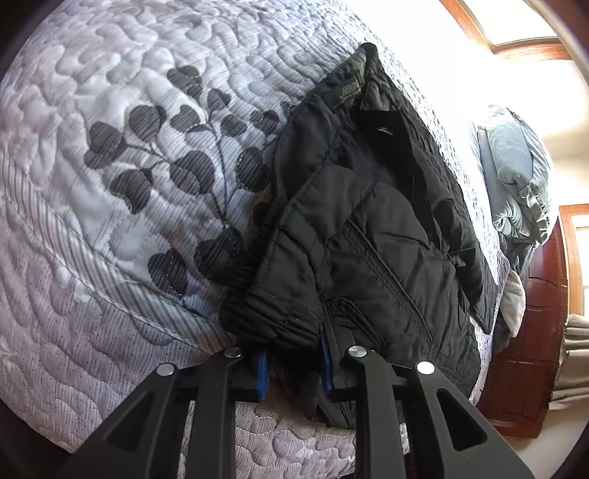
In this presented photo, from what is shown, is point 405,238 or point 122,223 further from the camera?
point 405,238

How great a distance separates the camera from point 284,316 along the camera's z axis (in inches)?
3.72

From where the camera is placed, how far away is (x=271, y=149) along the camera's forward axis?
124mm

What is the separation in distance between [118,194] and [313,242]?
0.320ft

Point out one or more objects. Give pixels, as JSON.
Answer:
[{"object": "pale quilted bedspread", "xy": [110, 111]}, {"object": "dark wooden door", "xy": [530, 332]}]

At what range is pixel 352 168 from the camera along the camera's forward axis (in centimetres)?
13.9

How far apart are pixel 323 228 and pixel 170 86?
0.390 ft

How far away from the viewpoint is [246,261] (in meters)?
0.103

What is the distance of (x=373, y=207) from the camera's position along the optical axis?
137 millimetres

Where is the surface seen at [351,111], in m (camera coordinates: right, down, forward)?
(0.045, -0.108, 0.148)

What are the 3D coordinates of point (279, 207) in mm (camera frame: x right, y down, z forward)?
(-7, -20, 107)

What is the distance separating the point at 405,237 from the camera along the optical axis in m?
0.163

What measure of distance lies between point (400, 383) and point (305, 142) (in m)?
0.128

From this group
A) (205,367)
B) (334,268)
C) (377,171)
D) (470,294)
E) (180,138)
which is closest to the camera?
(205,367)

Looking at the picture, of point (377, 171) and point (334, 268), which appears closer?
point (334, 268)

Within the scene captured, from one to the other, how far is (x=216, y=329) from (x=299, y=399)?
66 millimetres

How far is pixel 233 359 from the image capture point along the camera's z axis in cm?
7.6

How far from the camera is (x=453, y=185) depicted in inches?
12.70
